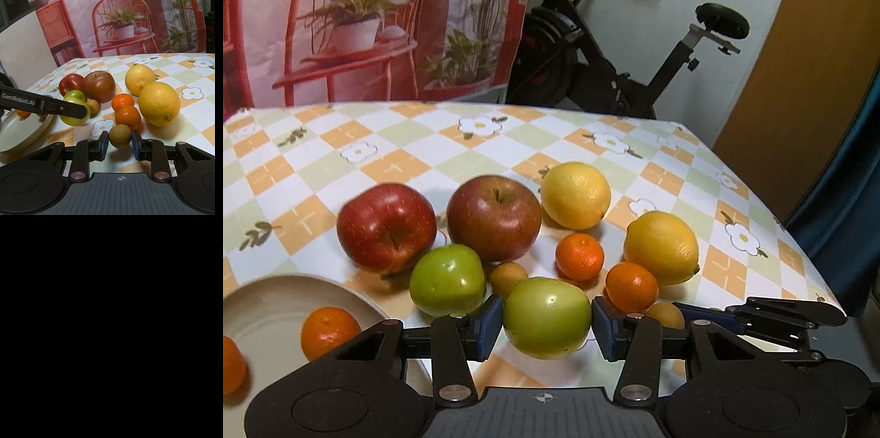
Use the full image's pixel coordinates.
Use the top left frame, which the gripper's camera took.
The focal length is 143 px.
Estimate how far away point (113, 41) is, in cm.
92.6
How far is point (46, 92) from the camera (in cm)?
43.4
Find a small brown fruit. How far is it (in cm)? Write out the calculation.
Pixel: (120, 136)
Edge pixels: (120, 124), (120, 147)
Size in the image = 147 - 124 = 23 px
Real size ≈ 2.4 cm
Depth = focal length · real size / size in the image = 143 · 2.4 / 23 = 14.9 cm
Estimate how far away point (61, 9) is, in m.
0.727
